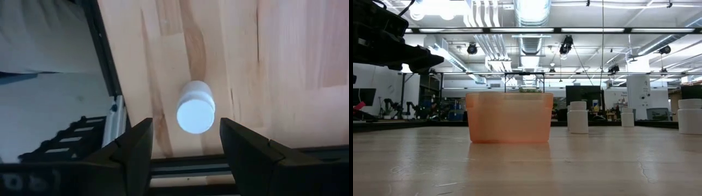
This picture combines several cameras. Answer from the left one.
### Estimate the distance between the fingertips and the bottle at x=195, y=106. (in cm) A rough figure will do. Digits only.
5

